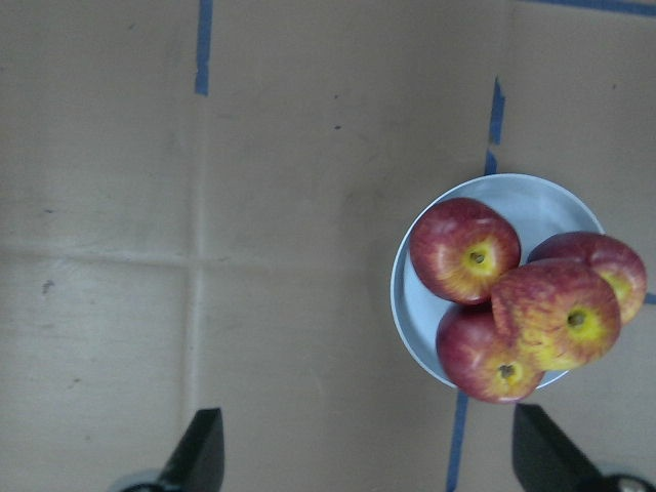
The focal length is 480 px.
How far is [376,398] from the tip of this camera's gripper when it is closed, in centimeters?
26.1

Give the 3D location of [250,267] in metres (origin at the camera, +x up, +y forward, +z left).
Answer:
(-0.016, 0.388, 0.064)

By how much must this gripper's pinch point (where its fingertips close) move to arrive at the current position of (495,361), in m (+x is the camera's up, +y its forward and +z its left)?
(-0.022, 0.173, -0.104)

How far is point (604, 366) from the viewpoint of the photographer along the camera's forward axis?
41.8cm

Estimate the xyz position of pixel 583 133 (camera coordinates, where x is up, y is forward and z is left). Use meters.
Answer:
(0.093, 0.386, -0.207)

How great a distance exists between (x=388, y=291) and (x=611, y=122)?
0.227 m

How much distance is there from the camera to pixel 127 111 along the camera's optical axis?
0.365 m

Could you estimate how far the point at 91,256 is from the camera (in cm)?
38.0

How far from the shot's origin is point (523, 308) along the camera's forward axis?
11.15 inches

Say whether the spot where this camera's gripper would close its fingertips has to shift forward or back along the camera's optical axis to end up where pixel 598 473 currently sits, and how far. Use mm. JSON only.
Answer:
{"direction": "back", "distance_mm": 48}

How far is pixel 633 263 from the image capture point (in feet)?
1.092

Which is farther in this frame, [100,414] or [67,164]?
[100,414]

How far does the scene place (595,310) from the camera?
273mm

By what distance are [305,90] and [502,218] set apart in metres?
0.176

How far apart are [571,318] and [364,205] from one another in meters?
0.173

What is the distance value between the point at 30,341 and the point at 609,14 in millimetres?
534

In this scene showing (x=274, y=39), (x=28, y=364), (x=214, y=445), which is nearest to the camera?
(x=214, y=445)

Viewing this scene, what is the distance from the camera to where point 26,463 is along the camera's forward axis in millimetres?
403

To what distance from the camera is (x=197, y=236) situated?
0.382 meters

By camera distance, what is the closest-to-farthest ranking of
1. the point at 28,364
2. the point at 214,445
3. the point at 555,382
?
the point at 214,445 < the point at 28,364 < the point at 555,382

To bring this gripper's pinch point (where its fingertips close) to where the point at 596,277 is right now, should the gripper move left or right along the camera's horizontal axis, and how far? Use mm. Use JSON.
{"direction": "right", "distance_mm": 142}

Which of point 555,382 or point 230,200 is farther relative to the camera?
point 555,382

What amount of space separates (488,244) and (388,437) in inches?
7.86

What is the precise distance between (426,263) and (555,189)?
0.426 ft

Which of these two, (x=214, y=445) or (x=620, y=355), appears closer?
(x=214, y=445)

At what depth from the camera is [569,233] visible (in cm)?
36.1

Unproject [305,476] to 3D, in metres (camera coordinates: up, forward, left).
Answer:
(-0.201, 0.418, 0.021)
